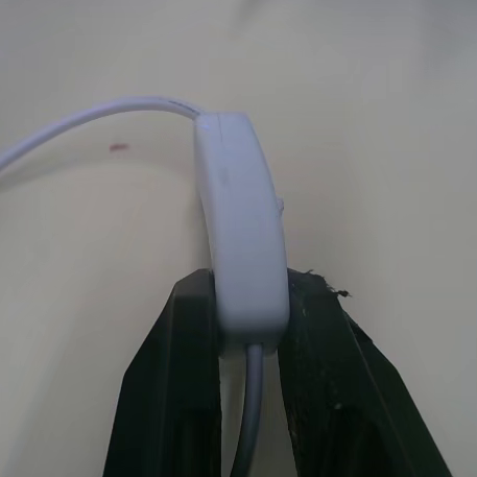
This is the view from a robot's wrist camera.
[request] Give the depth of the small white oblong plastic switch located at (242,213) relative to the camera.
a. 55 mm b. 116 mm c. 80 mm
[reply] c
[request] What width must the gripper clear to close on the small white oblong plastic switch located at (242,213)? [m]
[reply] 0.014 m.
